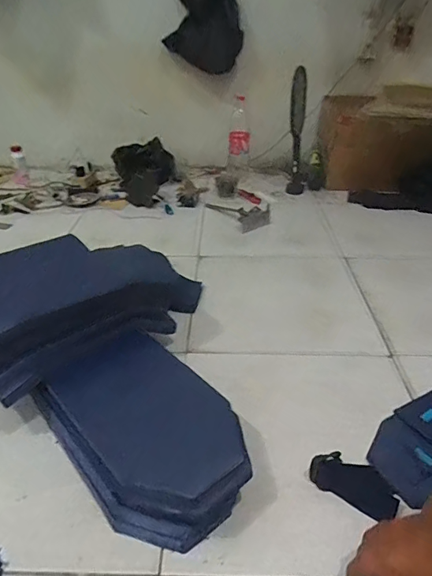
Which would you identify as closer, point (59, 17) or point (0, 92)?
point (59, 17)

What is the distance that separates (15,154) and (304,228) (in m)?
1.053

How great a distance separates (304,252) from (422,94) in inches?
27.85

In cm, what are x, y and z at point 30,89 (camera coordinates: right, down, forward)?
(-72.9, -78.1, 169.5)

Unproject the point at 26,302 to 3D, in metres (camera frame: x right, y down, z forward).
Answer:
(-0.289, 0.023, 0.661)

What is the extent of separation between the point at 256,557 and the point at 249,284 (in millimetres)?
620

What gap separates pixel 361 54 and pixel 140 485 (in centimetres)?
167.9

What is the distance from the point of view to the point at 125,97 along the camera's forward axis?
167.7cm

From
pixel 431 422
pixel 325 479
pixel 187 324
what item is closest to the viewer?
pixel 325 479

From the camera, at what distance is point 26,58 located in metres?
1.618

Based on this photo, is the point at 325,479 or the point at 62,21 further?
the point at 62,21

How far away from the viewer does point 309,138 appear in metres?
1.642

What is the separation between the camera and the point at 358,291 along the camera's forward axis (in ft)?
3.451

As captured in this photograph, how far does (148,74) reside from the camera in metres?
1.759

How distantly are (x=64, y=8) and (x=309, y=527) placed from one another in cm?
170.0

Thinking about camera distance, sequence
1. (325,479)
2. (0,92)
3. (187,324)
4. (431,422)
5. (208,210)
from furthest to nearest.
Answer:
1. (0,92)
2. (208,210)
3. (187,324)
4. (431,422)
5. (325,479)

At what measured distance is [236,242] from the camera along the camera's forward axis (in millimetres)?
1308

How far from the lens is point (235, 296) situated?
3.323ft

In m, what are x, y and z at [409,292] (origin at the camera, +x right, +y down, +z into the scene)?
(0.477, 0.011, 1.062)

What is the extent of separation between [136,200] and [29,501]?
1073 millimetres

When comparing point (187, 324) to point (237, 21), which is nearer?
point (187, 324)

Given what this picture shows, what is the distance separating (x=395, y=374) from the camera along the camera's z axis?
79.7cm

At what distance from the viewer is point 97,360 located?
64.8cm
